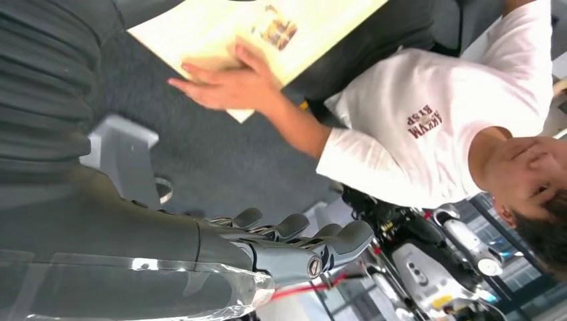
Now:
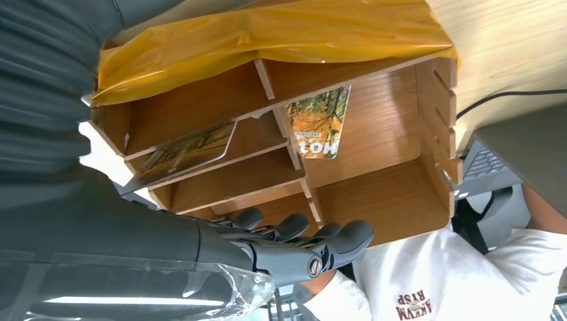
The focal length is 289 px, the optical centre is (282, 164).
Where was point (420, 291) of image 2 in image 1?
[425, 106]
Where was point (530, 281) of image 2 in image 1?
[525, 63]
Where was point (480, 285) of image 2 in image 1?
[478, 79]
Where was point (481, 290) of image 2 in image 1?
[481, 83]
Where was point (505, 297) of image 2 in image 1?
[505, 82]
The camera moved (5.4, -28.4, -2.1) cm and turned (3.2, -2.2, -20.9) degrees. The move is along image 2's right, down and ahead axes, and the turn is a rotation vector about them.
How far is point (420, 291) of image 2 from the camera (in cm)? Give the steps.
Match in image 1: (425, 106)
Lens distortion: small
Corrected for the turn = (425, 106) rotated by (-3.2, 2.2, 20.9) degrees = (447, 179)
Disparity in y = 179 - 291 = -112 px
Pixels from centre = 179 - 164 = 15 px
Depth = (focal length * move down - pixels from centre * move ahead) / disparity = (289 * (-28.4) - 15 * (-2.1)) / (-112) = (-8207.6 - (-31.5)) / (-112) = -8176.1 / (-112) = 73.0 cm
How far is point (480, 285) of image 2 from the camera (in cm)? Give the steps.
Match in image 1: (478, 79)
Lens distortion: small
Corrected for the turn = (478, 79) rotated by (-3.2, 2.2, 20.9) degrees = (508, 172)
Disparity in y = 172 - 285 = -113 px
Pixels from centre = 172 - 164 = 8 px
Depth = (focal length * move down - pixels from centre * move ahead) / disparity = (289 * (-28.4) - 8 * (-2.1)) / (-113) = (-8207.6 - (-16.8)) / (-113) = -8190.8 / (-113) = 72.5 cm
